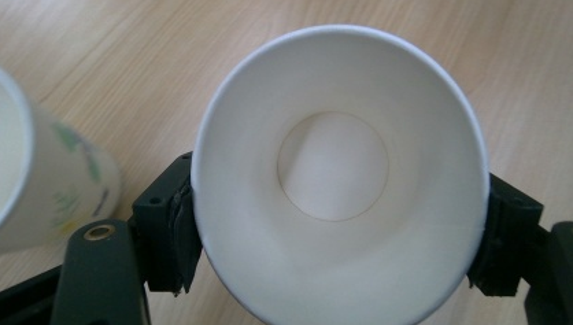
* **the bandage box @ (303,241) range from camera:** Bandage box not visible
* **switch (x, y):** Not in view
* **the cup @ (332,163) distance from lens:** 0.13 m
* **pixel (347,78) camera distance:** 0.09 m
